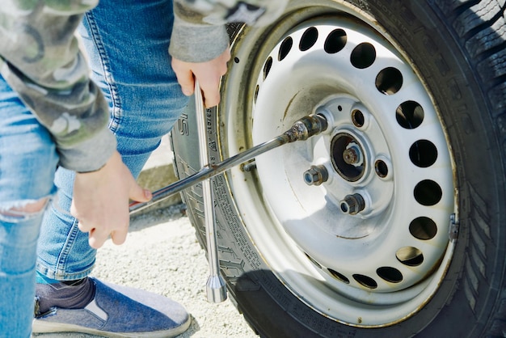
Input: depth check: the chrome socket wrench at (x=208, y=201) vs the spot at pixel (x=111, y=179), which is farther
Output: The chrome socket wrench at (x=208, y=201)
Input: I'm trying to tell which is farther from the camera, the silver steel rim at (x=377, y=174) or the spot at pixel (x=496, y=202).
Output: The silver steel rim at (x=377, y=174)
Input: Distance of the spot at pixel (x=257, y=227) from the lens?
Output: 5.4ft
